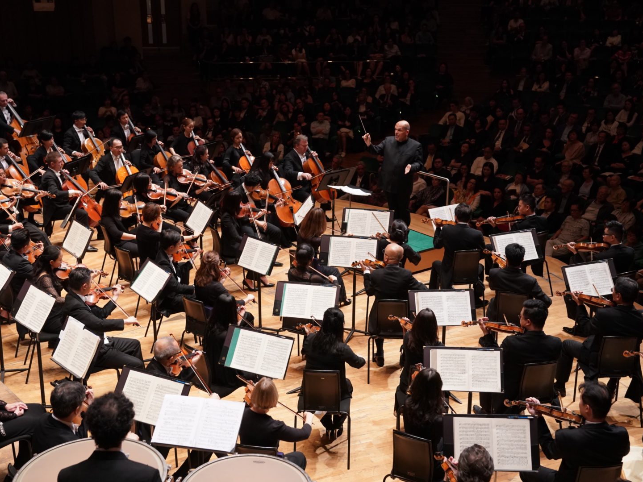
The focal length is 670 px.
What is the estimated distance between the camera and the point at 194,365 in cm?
497

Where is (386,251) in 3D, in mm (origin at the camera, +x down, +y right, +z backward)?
(93, 575, -5931)

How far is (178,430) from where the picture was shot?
3.69 m

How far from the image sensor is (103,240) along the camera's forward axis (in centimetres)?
891

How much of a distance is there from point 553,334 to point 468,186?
10.9ft

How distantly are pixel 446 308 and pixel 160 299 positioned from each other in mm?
2620

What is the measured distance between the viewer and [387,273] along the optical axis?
5.88 meters

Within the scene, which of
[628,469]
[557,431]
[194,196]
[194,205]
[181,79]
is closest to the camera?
[557,431]

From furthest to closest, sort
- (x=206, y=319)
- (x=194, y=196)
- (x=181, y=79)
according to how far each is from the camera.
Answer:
(x=181, y=79) > (x=194, y=196) > (x=206, y=319)

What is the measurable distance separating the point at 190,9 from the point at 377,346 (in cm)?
1327

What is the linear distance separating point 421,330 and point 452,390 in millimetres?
514

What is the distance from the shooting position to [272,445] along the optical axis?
4.09 meters

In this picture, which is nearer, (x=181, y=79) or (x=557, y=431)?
(x=557, y=431)

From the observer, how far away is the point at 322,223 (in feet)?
22.3

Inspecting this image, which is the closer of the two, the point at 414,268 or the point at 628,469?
the point at 628,469

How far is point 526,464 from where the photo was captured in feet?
12.5

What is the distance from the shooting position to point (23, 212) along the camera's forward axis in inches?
365

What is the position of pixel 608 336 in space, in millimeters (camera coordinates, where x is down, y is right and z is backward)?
(725, 2173, -5035)

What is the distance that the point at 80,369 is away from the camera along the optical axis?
4.37 meters

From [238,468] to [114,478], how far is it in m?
0.58

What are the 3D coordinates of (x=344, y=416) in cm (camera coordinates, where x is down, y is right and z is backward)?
(129, 17, -489)

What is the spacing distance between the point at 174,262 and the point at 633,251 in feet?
15.5

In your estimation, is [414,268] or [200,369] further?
[414,268]
